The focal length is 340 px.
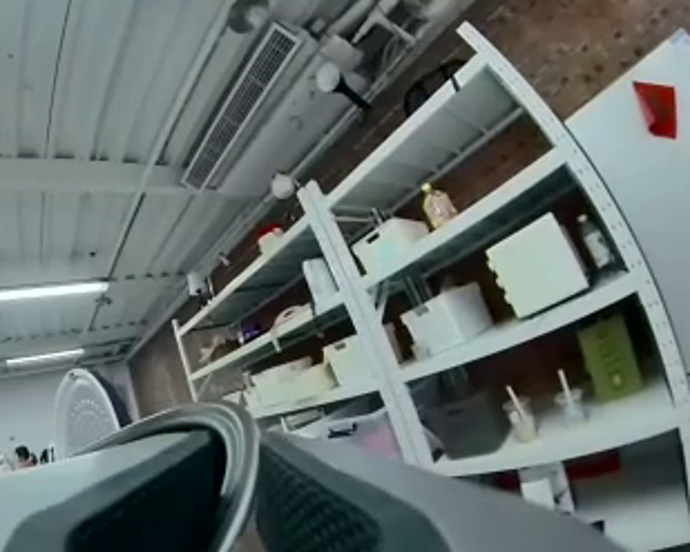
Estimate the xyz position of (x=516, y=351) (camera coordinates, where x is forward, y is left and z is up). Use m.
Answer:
(1.701, -0.868, -0.368)

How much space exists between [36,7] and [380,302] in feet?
6.766

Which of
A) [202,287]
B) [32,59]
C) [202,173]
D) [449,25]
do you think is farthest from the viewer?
[202,287]

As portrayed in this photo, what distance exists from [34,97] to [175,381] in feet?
13.509

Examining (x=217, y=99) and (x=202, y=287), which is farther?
(x=202, y=287)

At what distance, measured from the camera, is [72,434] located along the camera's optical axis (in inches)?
15.53

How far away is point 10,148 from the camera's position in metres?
1.261

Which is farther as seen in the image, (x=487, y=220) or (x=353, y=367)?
(x=353, y=367)

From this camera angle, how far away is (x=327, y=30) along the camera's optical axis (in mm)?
1715

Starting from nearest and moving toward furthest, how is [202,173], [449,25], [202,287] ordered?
[449,25], [202,173], [202,287]

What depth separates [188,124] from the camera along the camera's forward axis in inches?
76.69

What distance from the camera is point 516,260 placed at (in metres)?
1.148

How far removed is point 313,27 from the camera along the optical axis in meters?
1.703

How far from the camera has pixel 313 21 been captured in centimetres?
170.6

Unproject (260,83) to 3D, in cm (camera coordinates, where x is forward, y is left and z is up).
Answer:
(165.0, 40.7, 105.0)

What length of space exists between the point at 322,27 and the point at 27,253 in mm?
2983

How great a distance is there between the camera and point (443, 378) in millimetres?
1871

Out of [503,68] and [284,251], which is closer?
[503,68]

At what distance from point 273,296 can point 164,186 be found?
1243 mm

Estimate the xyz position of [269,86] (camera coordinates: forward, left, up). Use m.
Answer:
(1.648, 0.357, 1.026)

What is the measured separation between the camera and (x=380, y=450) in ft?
4.755

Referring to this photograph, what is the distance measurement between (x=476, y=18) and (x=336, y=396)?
2120mm

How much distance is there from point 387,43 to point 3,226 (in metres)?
3.022
